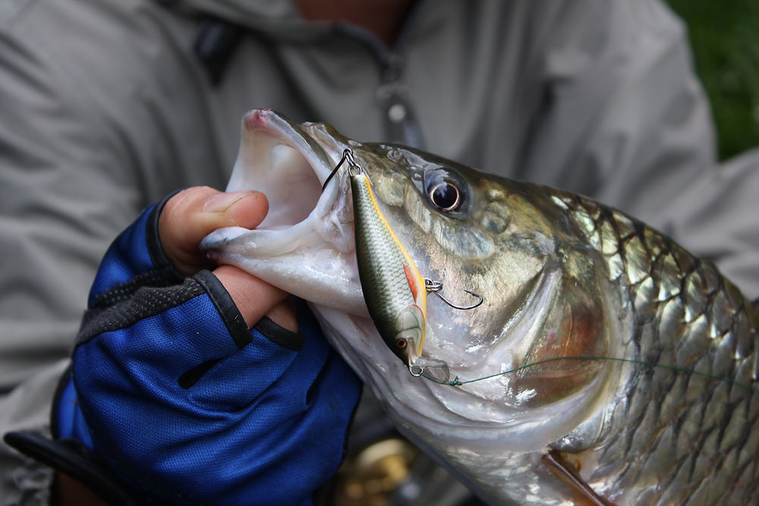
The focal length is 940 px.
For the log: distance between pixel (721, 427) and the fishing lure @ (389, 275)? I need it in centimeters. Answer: 16.9
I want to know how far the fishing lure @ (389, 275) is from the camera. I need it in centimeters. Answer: 29.6
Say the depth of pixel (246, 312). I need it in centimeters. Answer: 32.5
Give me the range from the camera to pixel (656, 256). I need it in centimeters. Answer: 37.4
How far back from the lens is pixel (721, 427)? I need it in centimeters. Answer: 37.7
